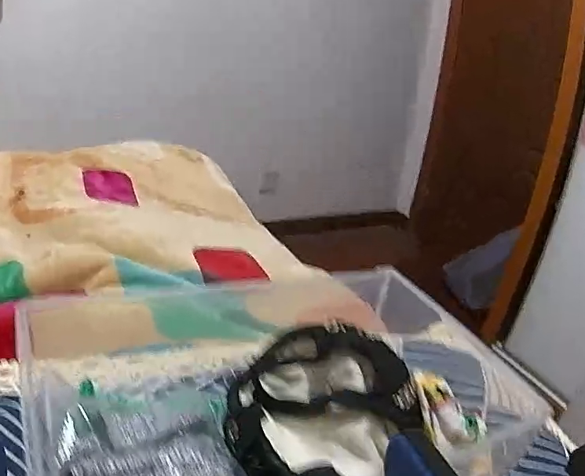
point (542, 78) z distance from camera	1.74 m
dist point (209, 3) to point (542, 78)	1.33 m
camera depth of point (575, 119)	1.13 m
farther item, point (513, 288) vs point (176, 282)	point (513, 288)
